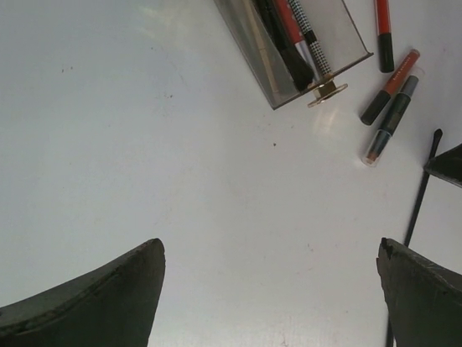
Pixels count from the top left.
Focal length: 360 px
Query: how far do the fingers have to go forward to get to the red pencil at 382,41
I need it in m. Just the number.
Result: 0.289
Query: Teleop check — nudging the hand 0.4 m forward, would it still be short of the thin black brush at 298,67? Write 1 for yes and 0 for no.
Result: 0
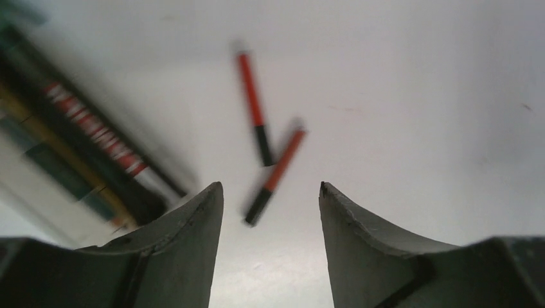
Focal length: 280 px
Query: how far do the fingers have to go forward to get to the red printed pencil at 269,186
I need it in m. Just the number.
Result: 0.060
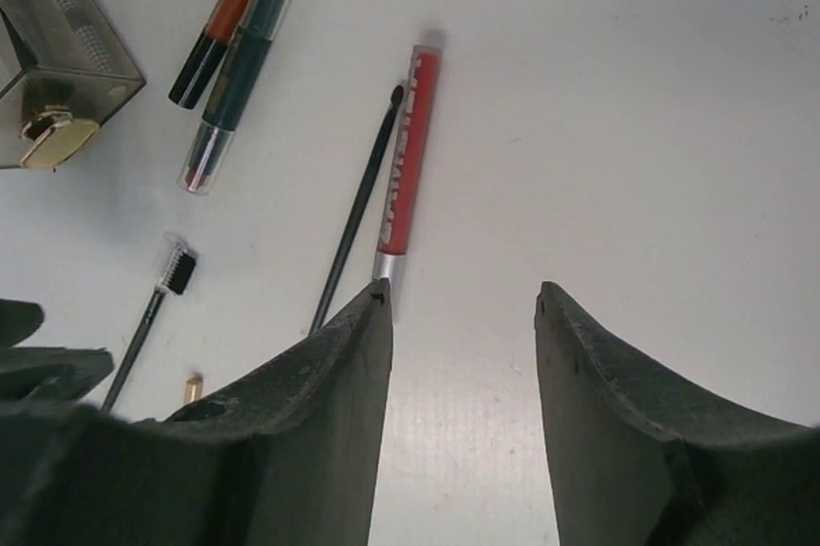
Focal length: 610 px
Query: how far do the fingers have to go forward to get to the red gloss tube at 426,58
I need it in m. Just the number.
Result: 0.138
